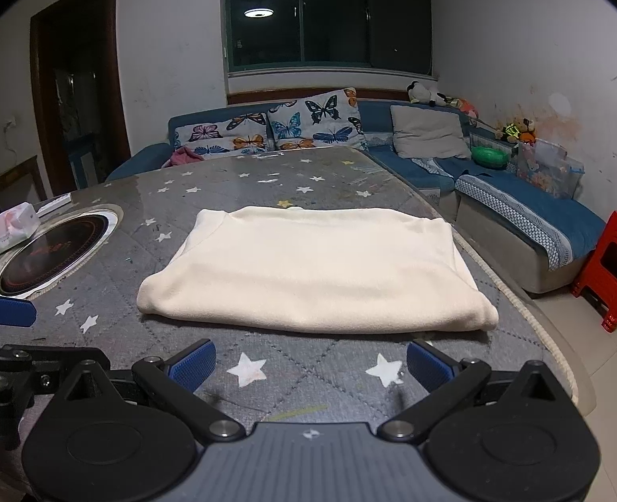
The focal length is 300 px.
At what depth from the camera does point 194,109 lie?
1.798 meters

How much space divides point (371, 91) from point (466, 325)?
2.549m

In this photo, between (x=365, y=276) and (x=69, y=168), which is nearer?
(x=365, y=276)

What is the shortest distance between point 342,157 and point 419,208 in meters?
0.271

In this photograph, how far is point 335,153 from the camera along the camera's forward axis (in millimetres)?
631

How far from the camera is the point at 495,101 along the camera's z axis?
180.0cm

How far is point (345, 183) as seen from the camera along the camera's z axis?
453 millimetres

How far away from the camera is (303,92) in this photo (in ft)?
7.143

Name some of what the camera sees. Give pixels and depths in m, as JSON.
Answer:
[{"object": "garment", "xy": [311, 269], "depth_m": 0.231}]

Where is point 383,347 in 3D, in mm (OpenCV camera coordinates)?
(53, 67, 195)

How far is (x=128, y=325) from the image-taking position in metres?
0.211

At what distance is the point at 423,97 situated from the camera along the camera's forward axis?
77.66 inches

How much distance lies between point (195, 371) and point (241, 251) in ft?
0.516

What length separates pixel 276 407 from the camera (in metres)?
0.157

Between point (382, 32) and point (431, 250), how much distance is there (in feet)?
9.849

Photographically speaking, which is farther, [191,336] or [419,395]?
[191,336]

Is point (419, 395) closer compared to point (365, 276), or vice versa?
point (419, 395)

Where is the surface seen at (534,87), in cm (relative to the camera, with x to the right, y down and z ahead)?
(155.2, -117.1, 135.9)
